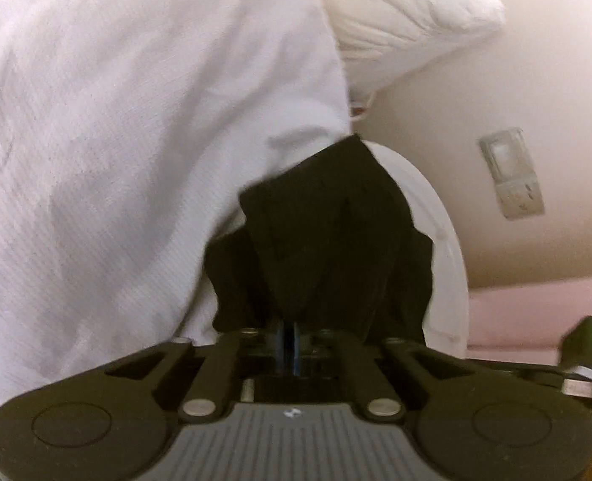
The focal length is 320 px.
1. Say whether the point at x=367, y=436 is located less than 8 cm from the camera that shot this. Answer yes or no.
yes
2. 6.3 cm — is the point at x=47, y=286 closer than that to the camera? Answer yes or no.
no
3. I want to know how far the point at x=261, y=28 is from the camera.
17.9 cm
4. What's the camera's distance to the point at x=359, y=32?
25.0 cm
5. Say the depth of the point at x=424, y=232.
45.9 cm
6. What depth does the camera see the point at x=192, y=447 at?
4.6 cm
